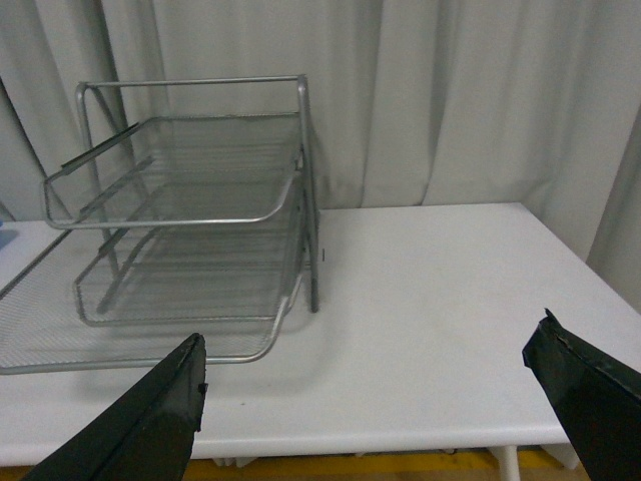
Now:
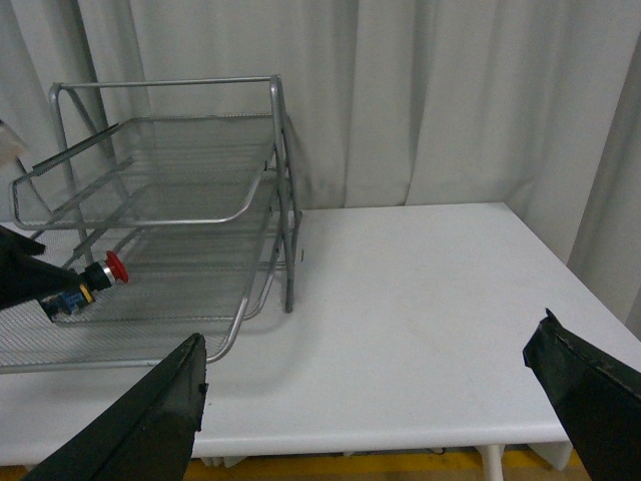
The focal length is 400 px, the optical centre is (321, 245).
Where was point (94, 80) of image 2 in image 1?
[116, 78]
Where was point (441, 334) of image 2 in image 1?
[468, 334]
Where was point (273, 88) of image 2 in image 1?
[301, 88]
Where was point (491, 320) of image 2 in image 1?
[517, 320]
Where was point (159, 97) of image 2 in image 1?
[180, 96]
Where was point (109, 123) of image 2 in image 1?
[129, 122]
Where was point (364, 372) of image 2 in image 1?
[394, 372]
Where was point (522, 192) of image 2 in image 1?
[540, 193]
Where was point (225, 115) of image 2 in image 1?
[246, 115]
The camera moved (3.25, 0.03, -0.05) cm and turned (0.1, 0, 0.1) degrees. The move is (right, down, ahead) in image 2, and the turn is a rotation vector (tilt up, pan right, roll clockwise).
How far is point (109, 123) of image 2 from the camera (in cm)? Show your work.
In image 1: (129, 122)
Lens distortion: small
Without the rotation = (129, 122) rotated by (-0.1, 0, -0.1) degrees = (129, 123)
Parallax in x = 129 - 109 = 20 px
Pixels from centre = 129 - 321 = -192 px
Depth = (focal length × move right - pixels from centre × move ahead) / parallax = (400 × 3.25 - (-192) × (-0.05)) / 20 = (1300 - 9.6) / 20 = 1290.4 / 20 = 64.5 cm
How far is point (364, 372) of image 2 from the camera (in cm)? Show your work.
In image 1: (394, 372)
Lens distortion: small
Without the rotation = (394, 372) rotated by (-0.1, 0, -0.1) degrees = (394, 373)
Parallax in x = 394 - 364 = 30 px
Pixels from centre = 394 - 321 = 73 px
Depth = (focal length × move right - pixels from centre × move ahead) / parallax = (400 × 3.25 - 73 × (-0.05)) / 30 = (1300 - (-3.65)) / 30 = 1303.65 / 30 = 43.5 cm
